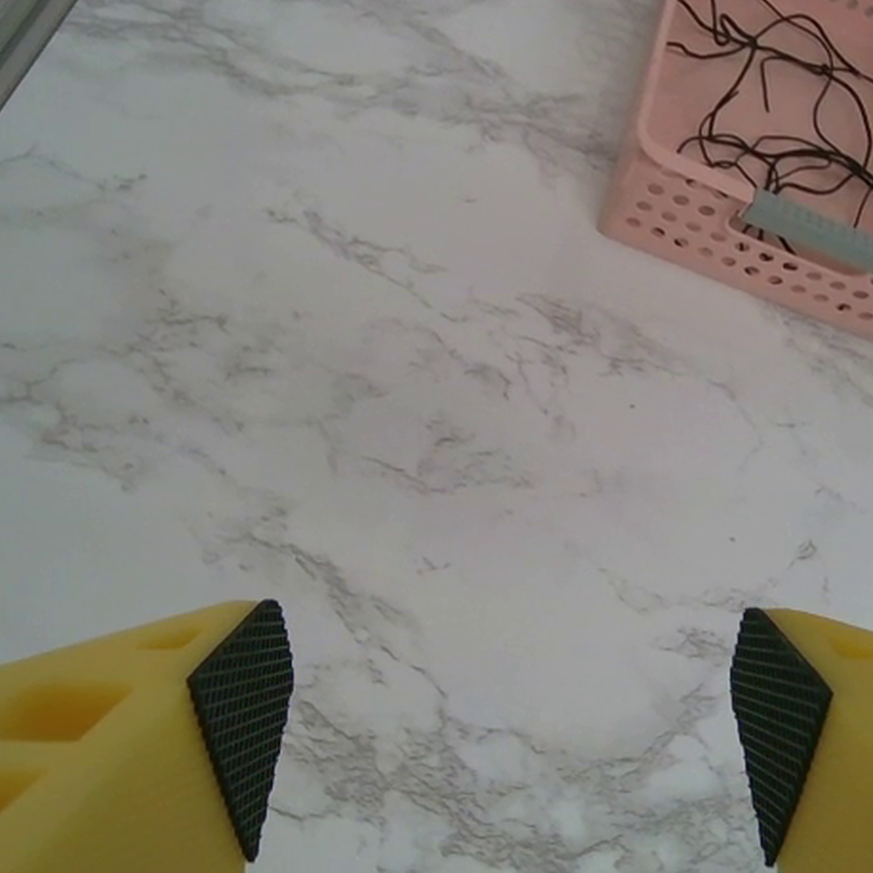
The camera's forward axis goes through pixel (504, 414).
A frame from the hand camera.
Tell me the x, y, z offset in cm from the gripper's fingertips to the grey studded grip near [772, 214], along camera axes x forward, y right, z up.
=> [26.6, 13.0, 12.7]
